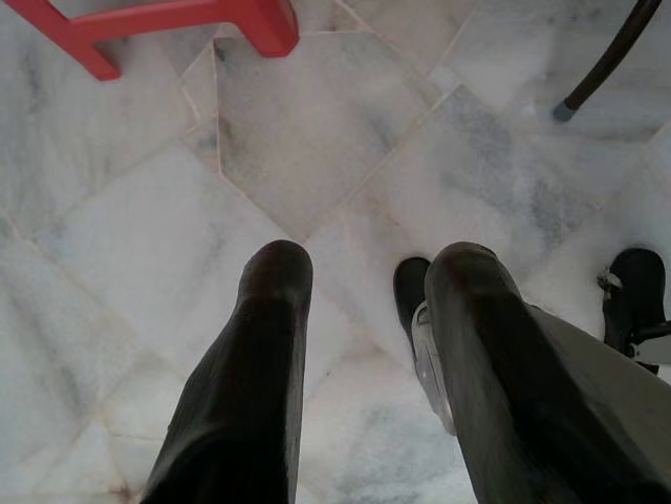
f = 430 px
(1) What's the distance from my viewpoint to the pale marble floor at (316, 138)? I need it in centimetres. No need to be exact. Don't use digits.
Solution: sixty-five centimetres
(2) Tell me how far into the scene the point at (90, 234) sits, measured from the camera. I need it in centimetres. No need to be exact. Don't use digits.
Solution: sixty-nine centimetres
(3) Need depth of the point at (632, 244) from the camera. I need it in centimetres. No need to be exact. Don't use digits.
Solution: sixty-one centimetres
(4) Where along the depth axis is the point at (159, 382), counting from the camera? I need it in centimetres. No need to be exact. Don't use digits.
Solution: sixty-eight centimetres
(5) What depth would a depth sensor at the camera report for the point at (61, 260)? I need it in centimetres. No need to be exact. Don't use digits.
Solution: seventy centimetres
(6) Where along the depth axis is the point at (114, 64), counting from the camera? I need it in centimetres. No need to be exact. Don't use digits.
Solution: sixty-seven centimetres
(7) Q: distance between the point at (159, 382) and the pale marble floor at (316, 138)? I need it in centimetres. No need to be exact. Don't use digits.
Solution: forty-six centimetres
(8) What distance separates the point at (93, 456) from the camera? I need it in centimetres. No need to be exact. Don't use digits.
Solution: seventy centimetres
